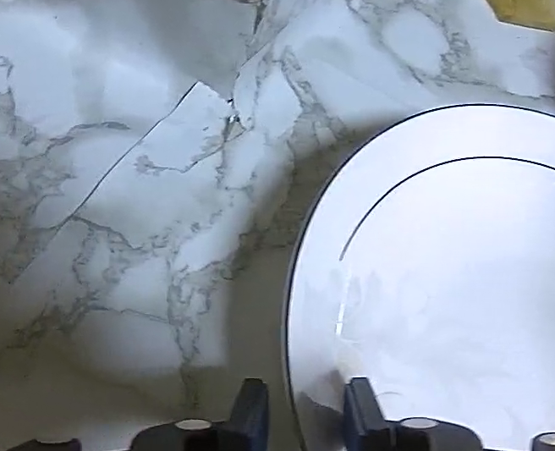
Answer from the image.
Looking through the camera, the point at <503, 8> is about 13.5 in away.
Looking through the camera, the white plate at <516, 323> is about 8.6 in away.
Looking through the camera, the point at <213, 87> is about 9.8 in away.
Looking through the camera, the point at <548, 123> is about 9.4 in away.
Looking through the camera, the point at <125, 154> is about 9.1 in away.
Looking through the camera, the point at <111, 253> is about 8.1 in away.
